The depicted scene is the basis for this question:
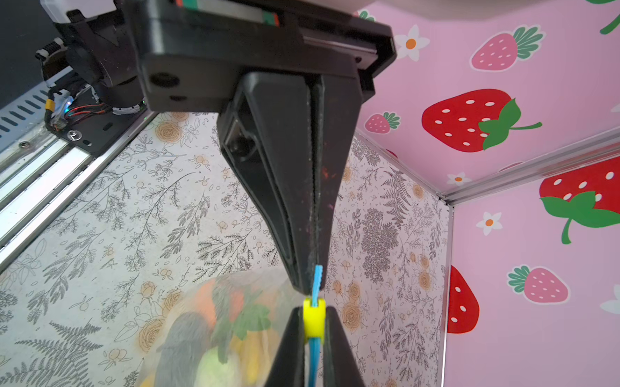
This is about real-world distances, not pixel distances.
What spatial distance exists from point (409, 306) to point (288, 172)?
545 millimetres

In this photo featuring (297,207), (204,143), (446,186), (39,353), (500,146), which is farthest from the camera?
(446,186)

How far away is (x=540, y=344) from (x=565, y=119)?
405mm

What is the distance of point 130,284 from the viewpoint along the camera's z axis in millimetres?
328

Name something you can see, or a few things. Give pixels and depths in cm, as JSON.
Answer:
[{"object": "blue zipper", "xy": [317, 274], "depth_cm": 9.4}]

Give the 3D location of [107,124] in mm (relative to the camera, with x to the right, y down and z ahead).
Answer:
(-307, -99, 362)

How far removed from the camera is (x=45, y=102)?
0.340 metres

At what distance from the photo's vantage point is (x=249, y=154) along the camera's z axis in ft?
0.371

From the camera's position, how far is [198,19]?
62 millimetres

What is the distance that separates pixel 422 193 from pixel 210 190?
540 millimetres

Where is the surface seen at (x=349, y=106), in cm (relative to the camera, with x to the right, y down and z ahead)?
(1.5, -3.1, 8.9)

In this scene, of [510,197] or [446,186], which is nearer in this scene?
[510,197]

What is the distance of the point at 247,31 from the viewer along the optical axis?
0.226 feet

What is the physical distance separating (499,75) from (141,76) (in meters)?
0.583

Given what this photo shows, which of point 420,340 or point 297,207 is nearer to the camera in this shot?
point 297,207

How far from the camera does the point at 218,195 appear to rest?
16.22 inches

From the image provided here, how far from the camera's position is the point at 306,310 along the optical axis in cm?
8.8

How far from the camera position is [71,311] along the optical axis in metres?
0.297
